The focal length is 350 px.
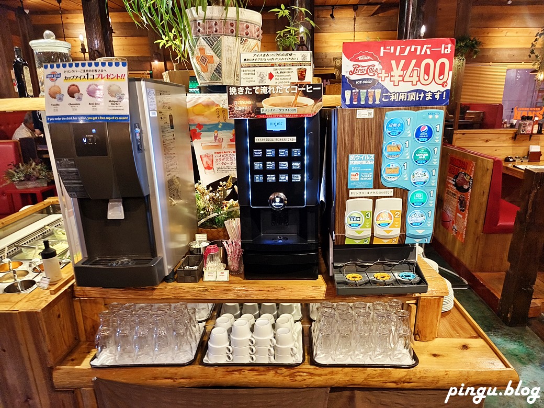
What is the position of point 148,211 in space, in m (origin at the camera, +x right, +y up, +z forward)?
(-0.47, -0.03, 1.34)

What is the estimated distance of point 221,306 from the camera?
5.98 feet

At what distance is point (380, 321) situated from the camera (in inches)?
56.6

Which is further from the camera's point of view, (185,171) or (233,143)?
(233,143)

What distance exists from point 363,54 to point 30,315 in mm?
1524

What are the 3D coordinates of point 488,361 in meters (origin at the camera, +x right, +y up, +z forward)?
(0.87, -0.63, 1.42)

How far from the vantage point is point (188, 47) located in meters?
1.63

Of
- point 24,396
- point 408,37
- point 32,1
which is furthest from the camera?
point 32,1

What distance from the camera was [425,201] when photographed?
51.6 inches

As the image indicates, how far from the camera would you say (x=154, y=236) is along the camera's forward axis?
138 centimetres

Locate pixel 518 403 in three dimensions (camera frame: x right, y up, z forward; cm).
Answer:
(148, -120, 213)

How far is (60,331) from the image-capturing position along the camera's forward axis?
1448 mm

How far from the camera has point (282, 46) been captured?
2.24 m

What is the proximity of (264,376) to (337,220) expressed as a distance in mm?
685

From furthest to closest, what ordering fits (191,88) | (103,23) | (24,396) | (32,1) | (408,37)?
(32,1) > (103,23) > (408,37) > (191,88) > (24,396)

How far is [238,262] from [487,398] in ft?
6.10

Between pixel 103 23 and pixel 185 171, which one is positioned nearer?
pixel 185 171

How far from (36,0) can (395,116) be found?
6.26 metres

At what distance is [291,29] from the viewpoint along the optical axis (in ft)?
6.70

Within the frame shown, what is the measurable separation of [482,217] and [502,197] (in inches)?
72.0

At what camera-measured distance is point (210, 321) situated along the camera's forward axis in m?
1.74

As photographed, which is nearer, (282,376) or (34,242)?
(282,376)

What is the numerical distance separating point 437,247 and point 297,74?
11.8 feet
